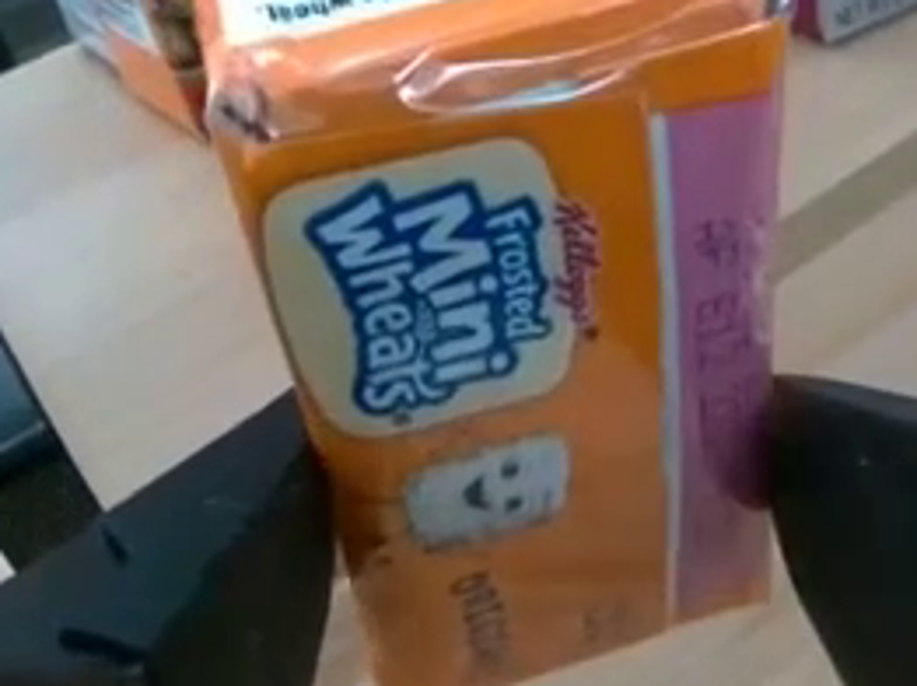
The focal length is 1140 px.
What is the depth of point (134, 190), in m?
0.23
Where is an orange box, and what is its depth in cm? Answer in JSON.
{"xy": [491, 12], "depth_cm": 7.1}
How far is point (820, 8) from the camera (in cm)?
20.7
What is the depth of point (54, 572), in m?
0.07
